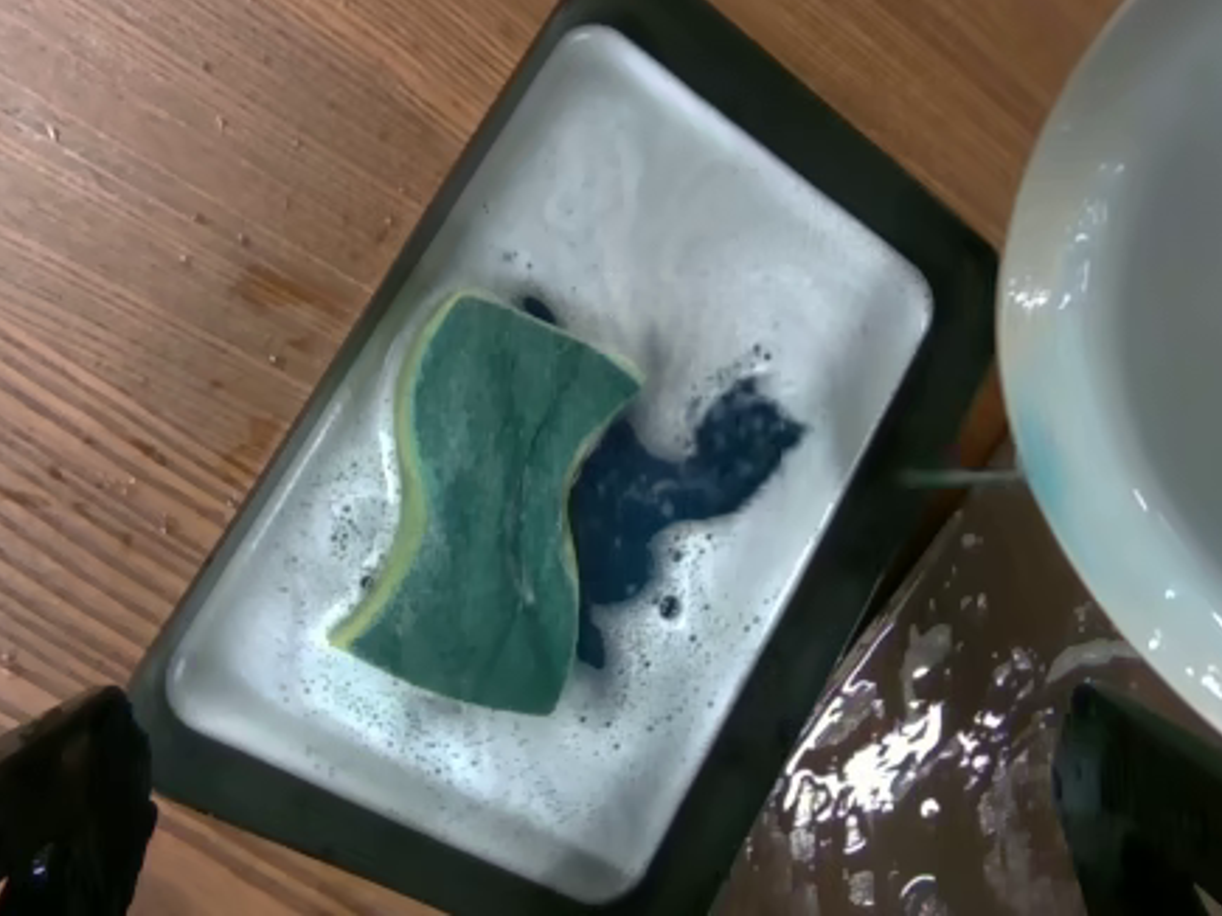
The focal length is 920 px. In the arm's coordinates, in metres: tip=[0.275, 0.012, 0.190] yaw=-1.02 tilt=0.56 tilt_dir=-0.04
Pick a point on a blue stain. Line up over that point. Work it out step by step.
Blue stain: pixel (641, 493)
Going straight down, the gripper lands at: (397, 524)
Offset right in the picture ≈ 0.085 m
Offset up in the picture ≈ 0.005 m
Picture right, in the arm's axes = (cos(yaw), sin(yaw)) = (cos(-1.02), sin(-1.02)) = (0.523, -0.852)
Picture up, in the arm's axes = (-sin(yaw), cos(yaw)) = (0.852, 0.523)
Move = offset right * picture right + offset up * picture up = 0.085 * (0.523, -0.852) + 0.005 * (0.852, 0.523) = (0.049, -0.070) m
Target = tip + move = (0.275, 0.012) + (0.049, -0.070) = (0.324, -0.058) m
Distance to move = sqrt(0.049^2 + (-0.070)^2) = 0.085 m
Lined up to begin with (within 0.02 m)? 0.085 >= 0.02, so no
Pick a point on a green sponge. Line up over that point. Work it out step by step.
Green sponge: pixel (509, 394)
Going straight down, the gripper lands at: (397, 524)
Offset right in the picture ≈ 0.032 m
Offset up in the picture ≈ 0.038 m
Picture right, in the arm's axes = (cos(yaw), sin(yaw)) = (cos(-1.02), sin(-1.02)) = (0.523, -0.852)
Picture up, in the arm's axes = (-sin(yaw), cos(yaw)) = (0.852, 0.523)
Move = offset right * picture right + offset up * picture up = 0.032 * (0.523, -0.852) + 0.038 * (0.852, 0.523) = (0.049, -0.007) m
Target = tip + move = (0.275, 0.012) + (0.049, -0.007) = (0.324, 0.005) m
Distance to move = sqrt(0.049^2 + (-0.007)^2) = 0.049 m
Lined up to begin with (within 0.02 m)? 0.049 >= 0.02, so no
